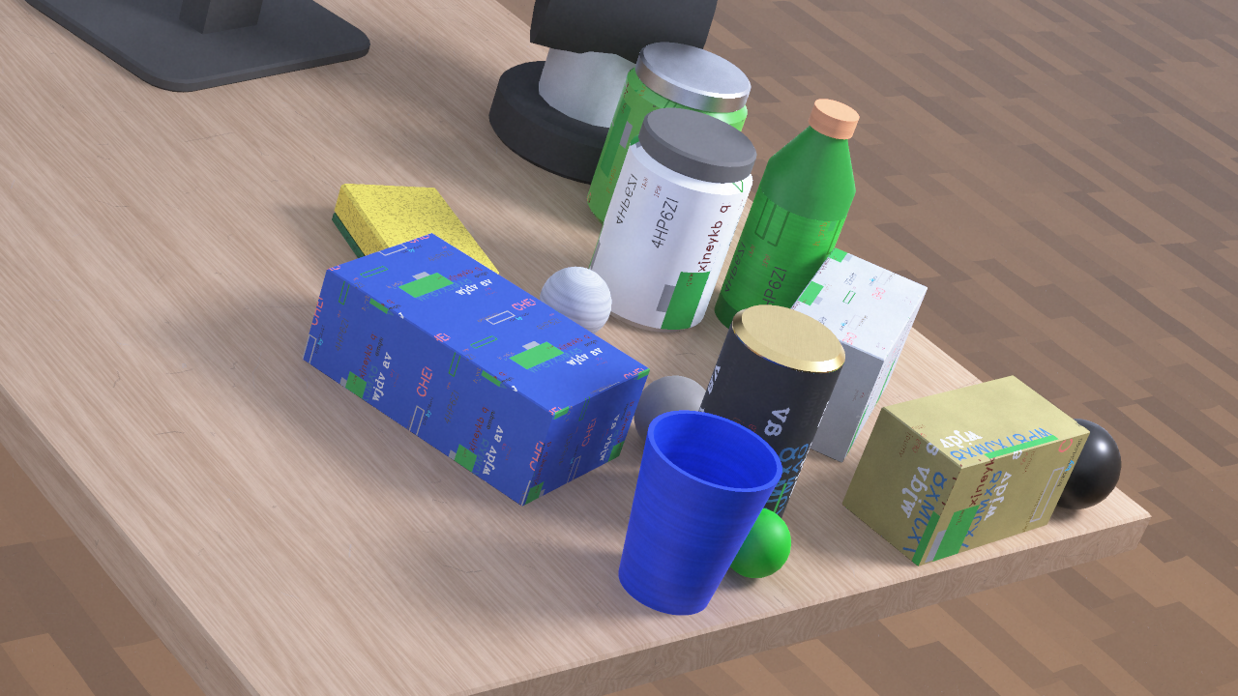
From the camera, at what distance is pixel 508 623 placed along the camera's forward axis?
4.027 ft

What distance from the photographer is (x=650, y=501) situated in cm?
125.0

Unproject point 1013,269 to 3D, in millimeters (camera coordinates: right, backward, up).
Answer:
(590, -3598, 118)

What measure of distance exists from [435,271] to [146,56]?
0.371 meters

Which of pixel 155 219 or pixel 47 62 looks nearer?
pixel 155 219

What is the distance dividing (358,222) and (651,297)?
0.191 m

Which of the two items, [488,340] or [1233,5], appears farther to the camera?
[1233,5]

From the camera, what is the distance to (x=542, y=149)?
1.702 m

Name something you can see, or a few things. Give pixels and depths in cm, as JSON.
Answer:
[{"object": "cup", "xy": [692, 511], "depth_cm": 123.7}, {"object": "ball", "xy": [578, 297], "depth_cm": 147.9}]

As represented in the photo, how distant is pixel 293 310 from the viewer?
1.434 meters

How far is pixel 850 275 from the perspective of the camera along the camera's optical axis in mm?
1527

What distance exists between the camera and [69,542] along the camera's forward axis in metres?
2.336

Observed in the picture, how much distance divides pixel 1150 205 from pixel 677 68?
2525 millimetres

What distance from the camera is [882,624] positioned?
2646mm

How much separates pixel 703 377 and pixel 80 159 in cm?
41.6

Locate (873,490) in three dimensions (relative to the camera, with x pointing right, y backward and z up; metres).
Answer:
(0.150, -1.411, -0.084)

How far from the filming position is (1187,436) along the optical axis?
3.284 metres

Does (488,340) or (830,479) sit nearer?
(488,340)
